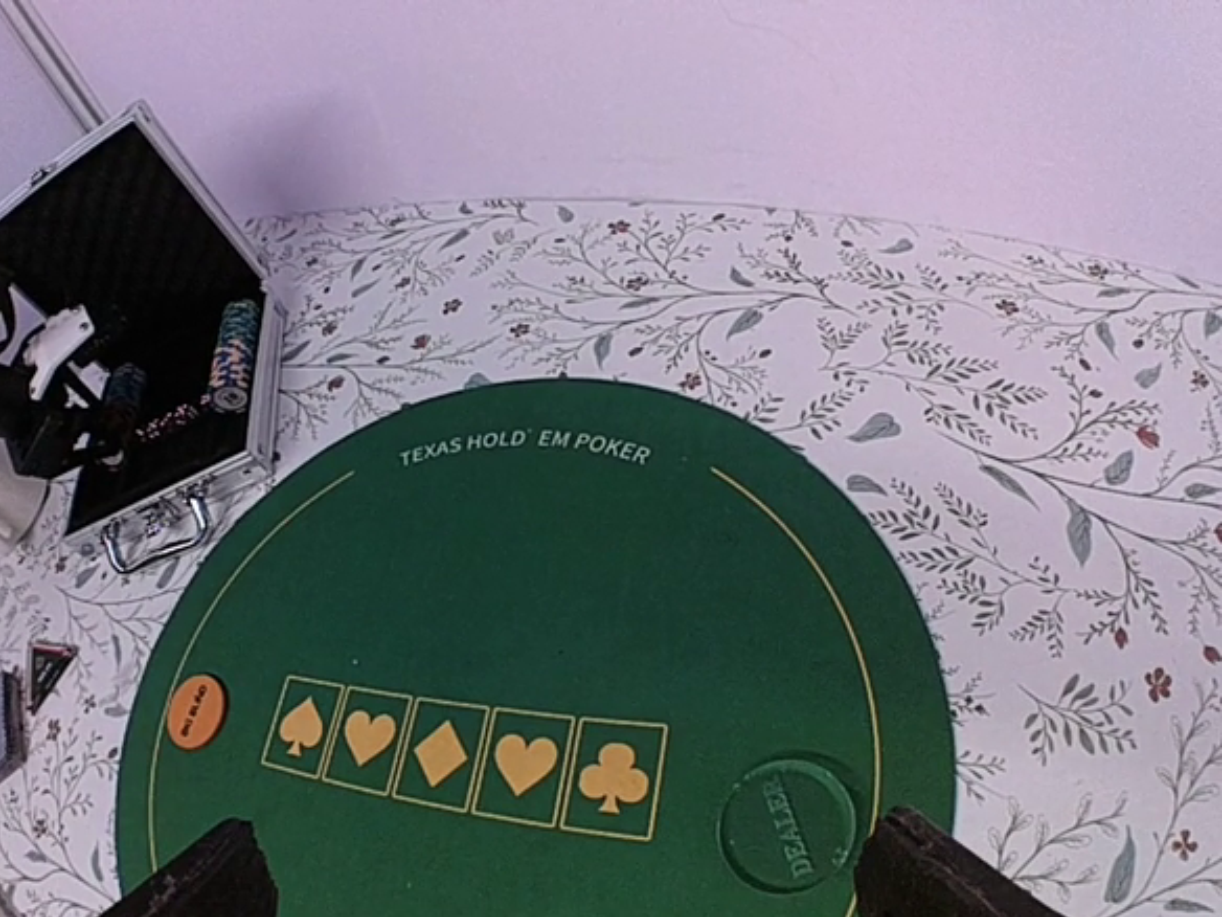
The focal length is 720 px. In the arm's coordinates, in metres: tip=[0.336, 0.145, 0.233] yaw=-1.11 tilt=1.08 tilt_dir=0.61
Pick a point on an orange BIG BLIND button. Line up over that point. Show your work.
Orange BIG BLIND button: pixel (197, 712)
Spot straight below the gripper: (707, 907)
Error right in the image ≈ -0.295 m
Error up in the image ≈ 0.112 m
Image right, in the arm's axes = (cos(yaw), sin(yaw)) = (cos(-1.11), sin(-1.11)) = (0.445, -0.896)
Image up, in the arm's axes = (-sin(yaw), cos(yaw)) = (0.896, 0.445)
Move = error right × image right + error up × image up = -0.295 × (0.445, -0.896) + 0.112 × (0.896, 0.445) = (-0.031, 0.314) m
New position = tip + move = (0.336, 0.145) + (-0.031, 0.314) = (0.305, 0.459) m
Distance to move = √((-0.031)² + 0.314²) = 0.316 m
Lined up to begin with (within 0.02 m)? 0.316 ≥ 0.02, so no
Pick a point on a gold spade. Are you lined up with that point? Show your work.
Gold spade: pixel (304, 727)
Spot straight below the gripper: (707, 907)
Error right in the image ≈ -0.212 m
Error up in the image ≈ 0.102 m
Image right, in the arm's axes = (cos(yaw), sin(yaw)) = (cos(-1.11), sin(-1.11)) = (0.445, -0.896)
Image up, in the arm's axes = (-sin(yaw), cos(yaw)) = (0.896, 0.445)
Move = error right × image right + error up × image up = -0.212 × (0.445, -0.896) + 0.102 × (0.896, 0.445) = (-0.003, 0.235) m
New position = tip + move = (0.336, 0.145) + (-0.003, 0.235) = (0.333, 0.380) m
Distance to move = √((-0.003)² + 0.235²) = 0.235 m
Lined up (within 0.02 m)? 0.235 ≥ 0.02, so no
